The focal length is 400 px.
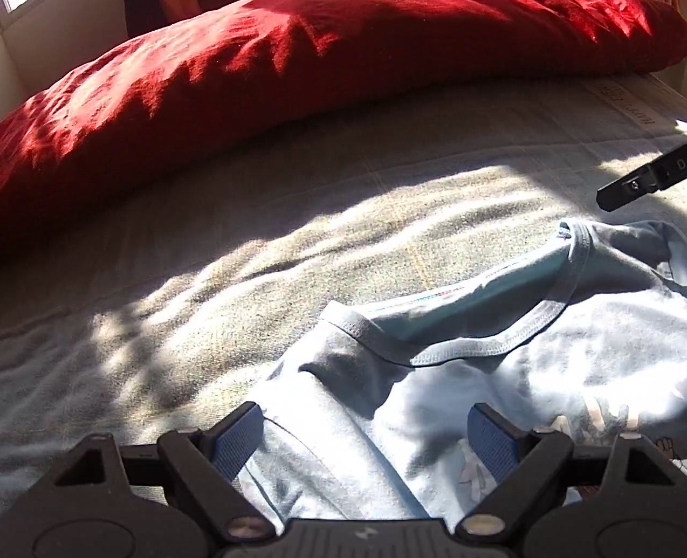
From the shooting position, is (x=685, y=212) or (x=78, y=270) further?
(x=78, y=270)

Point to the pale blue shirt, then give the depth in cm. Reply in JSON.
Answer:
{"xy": [477, 381], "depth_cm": 21.4}

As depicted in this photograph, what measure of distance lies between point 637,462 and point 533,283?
0.20m

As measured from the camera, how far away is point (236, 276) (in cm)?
33.3

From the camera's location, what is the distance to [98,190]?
1.452 feet

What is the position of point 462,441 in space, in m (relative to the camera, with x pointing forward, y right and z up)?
(0.187, 0.061, -0.083)

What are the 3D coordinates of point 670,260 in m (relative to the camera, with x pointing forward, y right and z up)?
(0.246, 0.263, 0.022)

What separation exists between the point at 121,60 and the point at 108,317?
521 mm

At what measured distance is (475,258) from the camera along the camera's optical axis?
0.948 feet

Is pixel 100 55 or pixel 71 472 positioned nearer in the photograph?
pixel 71 472

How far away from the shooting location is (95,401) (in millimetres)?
275

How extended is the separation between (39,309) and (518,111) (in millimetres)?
622

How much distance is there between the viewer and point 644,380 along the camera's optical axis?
183mm

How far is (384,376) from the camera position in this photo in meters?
0.24

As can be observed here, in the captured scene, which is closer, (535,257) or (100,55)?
(535,257)

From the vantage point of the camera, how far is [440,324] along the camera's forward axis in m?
0.25

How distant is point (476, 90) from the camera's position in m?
0.47

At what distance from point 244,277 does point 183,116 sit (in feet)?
0.78
